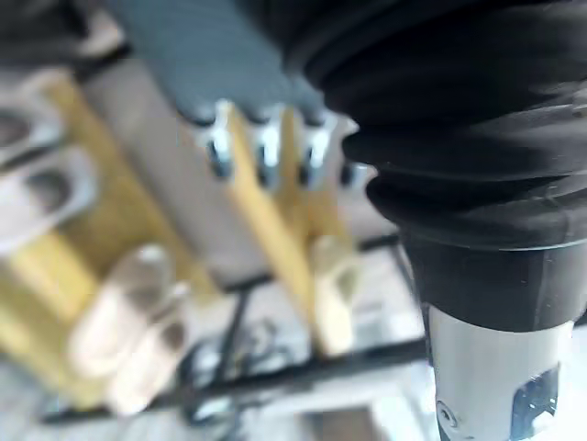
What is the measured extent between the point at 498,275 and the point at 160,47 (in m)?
0.128

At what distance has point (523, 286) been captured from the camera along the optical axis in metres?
0.071

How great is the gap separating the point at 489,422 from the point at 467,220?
0.228ft

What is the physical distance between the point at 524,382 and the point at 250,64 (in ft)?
0.451

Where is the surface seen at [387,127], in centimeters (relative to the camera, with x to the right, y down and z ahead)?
(2.1, -2.7, 7.1)

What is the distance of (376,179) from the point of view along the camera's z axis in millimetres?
87

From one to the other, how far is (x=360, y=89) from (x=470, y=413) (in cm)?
10.3

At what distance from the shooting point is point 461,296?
0.264 feet

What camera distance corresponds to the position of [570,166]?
5.7cm

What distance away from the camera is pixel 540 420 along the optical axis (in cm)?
8.5

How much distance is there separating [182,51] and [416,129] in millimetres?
90

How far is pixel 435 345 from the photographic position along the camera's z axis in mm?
96

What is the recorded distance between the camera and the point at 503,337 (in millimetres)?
79

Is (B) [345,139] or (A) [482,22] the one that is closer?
(A) [482,22]

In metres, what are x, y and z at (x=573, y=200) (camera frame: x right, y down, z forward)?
(0.059, -0.008, 0.062)

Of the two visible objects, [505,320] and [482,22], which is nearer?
[482,22]

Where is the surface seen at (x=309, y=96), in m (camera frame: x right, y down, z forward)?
(0.004, -0.064, 0.132)

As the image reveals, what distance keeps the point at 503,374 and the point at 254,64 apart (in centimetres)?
13.1

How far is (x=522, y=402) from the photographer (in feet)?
0.276

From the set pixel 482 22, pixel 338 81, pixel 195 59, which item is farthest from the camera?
pixel 195 59

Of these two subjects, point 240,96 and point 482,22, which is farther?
point 240,96

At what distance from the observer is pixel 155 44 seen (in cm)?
10.0

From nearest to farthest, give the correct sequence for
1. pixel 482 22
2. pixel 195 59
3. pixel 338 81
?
pixel 482 22 < pixel 338 81 < pixel 195 59
